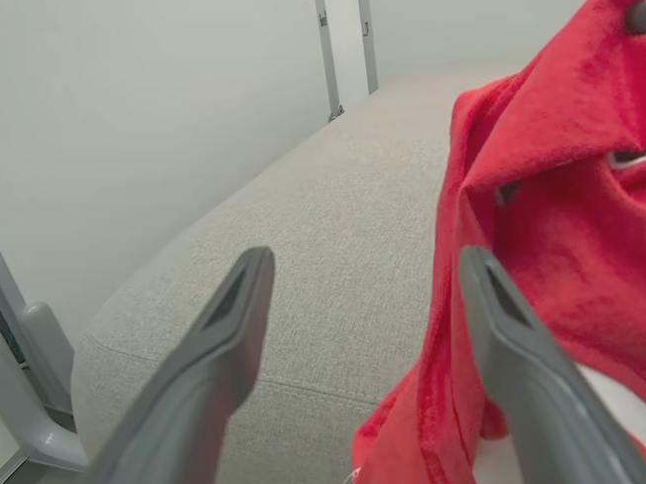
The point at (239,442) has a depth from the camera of 0.35 metres.
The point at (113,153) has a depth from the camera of 0.79 metres.
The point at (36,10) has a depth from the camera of 0.66 metres.
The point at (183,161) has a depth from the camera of 0.93 metres.
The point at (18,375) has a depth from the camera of 0.68 metres.
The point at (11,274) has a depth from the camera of 0.67 metres.
